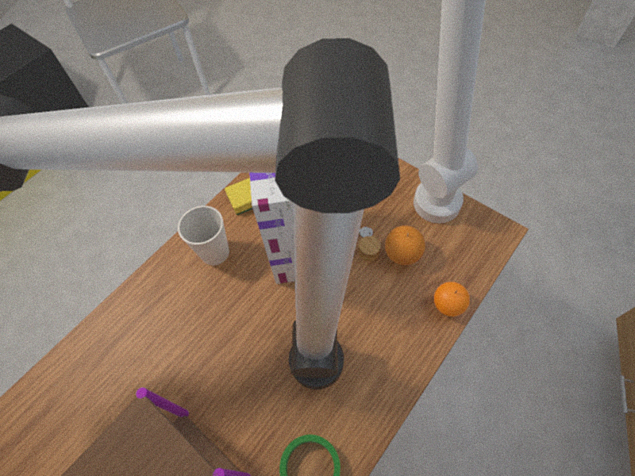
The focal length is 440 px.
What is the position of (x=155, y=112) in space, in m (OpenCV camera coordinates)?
(-0.121, -0.094, 0.328)

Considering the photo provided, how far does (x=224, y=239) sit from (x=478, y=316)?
45.52 inches

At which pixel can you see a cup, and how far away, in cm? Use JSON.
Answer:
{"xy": [203, 230], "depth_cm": 88.9}

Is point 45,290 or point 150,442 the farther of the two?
point 45,290

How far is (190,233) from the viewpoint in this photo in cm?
86.3

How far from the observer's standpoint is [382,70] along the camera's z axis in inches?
10.76

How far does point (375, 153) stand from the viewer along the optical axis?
0.24 metres

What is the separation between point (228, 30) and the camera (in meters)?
2.56

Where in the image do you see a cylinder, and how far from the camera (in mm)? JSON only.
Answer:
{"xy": [369, 248], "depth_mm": 871}

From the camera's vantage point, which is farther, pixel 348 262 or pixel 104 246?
pixel 104 246

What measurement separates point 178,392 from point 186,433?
76 mm

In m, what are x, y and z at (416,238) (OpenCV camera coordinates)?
(0.187, 0.001, 0.832)

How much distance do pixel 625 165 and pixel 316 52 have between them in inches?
86.50

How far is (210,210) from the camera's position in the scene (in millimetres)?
841

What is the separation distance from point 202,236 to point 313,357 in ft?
1.25

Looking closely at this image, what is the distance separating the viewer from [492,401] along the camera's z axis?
4.926ft

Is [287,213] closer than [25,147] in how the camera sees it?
No

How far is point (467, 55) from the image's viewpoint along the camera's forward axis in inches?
25.13

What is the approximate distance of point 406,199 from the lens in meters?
0.96
